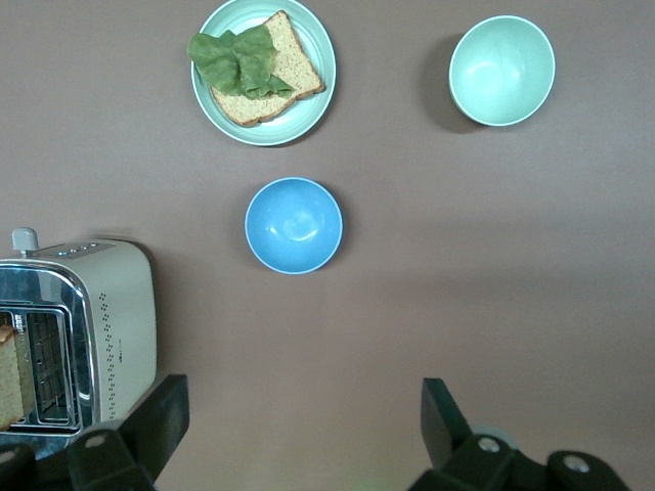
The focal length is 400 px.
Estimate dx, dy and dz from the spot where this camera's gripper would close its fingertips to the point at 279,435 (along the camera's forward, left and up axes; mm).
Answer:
(497, 75, -248)

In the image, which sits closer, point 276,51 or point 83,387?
point 83,387

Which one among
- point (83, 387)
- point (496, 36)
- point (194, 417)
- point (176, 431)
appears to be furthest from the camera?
point (194, 417)

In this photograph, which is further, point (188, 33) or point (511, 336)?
point (511, 336)

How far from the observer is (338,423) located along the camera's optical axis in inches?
25.74

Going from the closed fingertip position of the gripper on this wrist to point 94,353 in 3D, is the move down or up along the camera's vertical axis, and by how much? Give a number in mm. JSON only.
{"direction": "down", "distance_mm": 59}

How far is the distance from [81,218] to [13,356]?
228 mm

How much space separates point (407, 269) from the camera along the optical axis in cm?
60.9

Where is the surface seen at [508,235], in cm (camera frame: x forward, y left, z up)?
(59.5, -26.7, 2.1)

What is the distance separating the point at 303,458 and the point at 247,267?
34.0cm

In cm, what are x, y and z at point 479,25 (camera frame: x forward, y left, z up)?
(50.1, -19.0, 28.7)

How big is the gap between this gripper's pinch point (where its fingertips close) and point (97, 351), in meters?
0.41

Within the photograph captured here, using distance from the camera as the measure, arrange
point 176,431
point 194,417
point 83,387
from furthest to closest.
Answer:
point 194,417
point 83,387
point 176,431

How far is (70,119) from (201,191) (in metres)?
0.22

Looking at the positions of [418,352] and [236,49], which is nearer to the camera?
[236,49]

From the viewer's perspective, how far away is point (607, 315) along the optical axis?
0.61 m

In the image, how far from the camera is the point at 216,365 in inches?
25.32

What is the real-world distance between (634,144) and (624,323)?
271 millimetres

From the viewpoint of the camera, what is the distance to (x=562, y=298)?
608mm

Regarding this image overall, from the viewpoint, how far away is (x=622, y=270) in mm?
598

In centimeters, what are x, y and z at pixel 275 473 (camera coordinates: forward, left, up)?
(67.3, 9.4, -38.2)

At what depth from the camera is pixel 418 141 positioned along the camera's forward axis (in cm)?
57.6

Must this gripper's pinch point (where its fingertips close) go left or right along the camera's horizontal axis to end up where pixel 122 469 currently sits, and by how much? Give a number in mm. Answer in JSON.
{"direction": "left", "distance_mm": 37}

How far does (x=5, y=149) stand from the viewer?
0.59m

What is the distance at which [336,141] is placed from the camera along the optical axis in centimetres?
58.0

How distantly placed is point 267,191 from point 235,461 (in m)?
0.46

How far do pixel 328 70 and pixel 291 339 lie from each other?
40.5 cm
